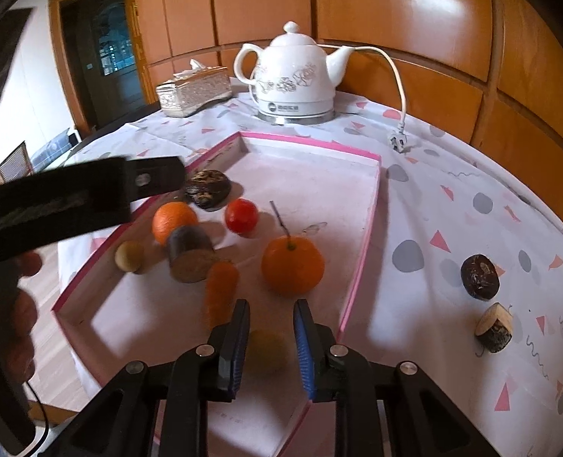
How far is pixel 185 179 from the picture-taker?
117 mm

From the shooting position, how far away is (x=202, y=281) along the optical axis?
162 millimetres

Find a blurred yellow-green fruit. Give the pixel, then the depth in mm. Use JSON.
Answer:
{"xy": [267, 352], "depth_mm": 109}

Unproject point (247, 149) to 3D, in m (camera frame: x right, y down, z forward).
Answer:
(-0.045, -0.108, 0.302)

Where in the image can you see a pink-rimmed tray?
(357, 270)

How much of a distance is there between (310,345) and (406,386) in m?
0.039

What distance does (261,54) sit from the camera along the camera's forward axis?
0.340 meters

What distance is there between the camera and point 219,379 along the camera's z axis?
0.209ft

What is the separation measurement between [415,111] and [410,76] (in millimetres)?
74

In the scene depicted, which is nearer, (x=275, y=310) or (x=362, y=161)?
(x=275, y=310)

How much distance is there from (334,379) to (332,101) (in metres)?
0.444

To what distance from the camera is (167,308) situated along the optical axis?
147 mm

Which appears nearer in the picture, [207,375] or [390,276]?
[207,375]

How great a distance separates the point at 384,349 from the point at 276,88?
392mm

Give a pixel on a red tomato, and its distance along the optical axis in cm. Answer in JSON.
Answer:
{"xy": [241, 216], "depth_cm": 18.1}

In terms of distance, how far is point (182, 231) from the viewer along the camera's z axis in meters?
0.152

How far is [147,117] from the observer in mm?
558

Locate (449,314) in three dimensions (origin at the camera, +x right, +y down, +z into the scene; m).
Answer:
(0.134, 0.065, 0.140)

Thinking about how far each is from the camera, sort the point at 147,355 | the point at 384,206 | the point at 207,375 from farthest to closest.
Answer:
the point at 384,206
the point at 147,355
the point at 207,375

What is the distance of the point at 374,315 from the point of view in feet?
0.466
